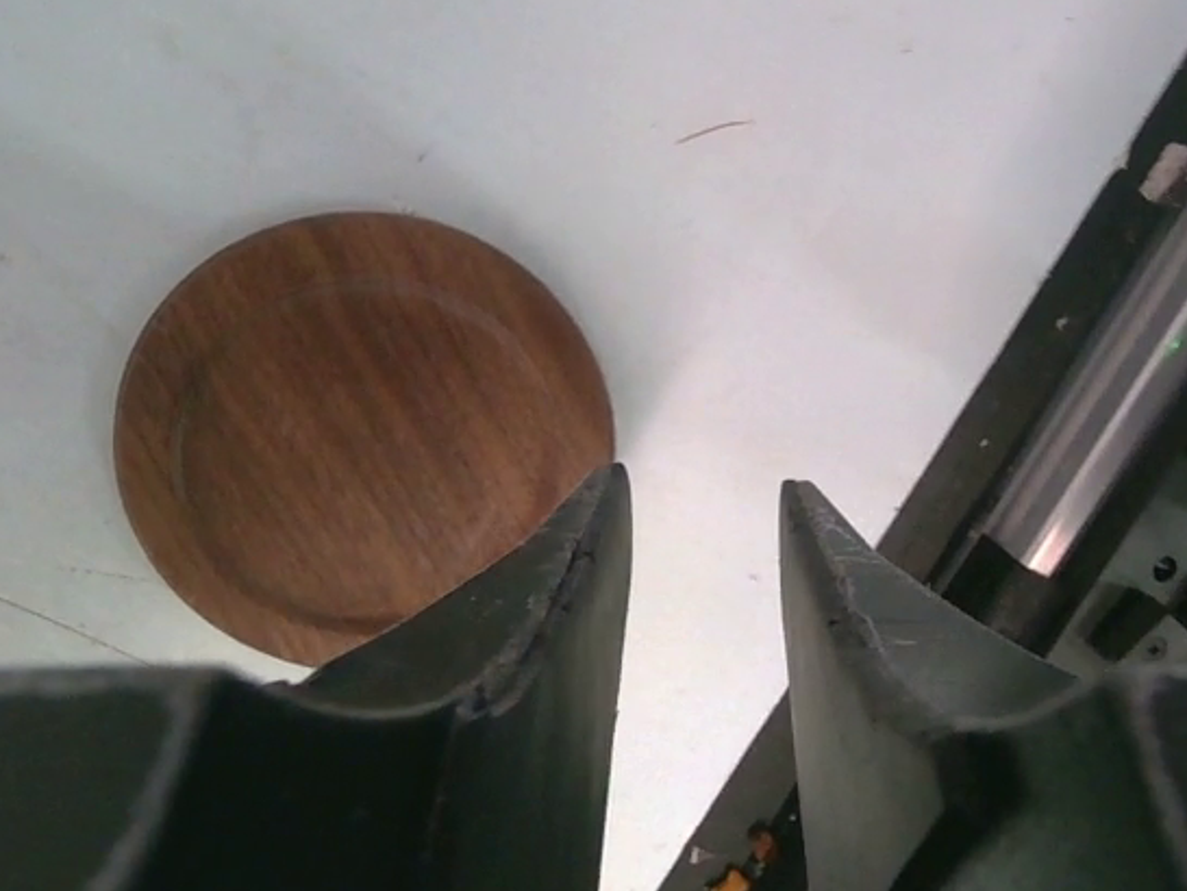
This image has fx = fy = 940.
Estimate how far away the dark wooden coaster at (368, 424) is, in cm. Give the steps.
True size ≈ 8.9 cm
Opposite edges: (143, 545), (543, 286)
Apparent size = sqrt((543 - 143)^2 + (545 - 286)^2) = 477 px
Depth = focal length * true size / apparent size = 940 * 8.9 / 477 = 17.5 cm
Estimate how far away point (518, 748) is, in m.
0.06
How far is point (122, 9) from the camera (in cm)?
15.7
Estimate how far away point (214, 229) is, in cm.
16.7
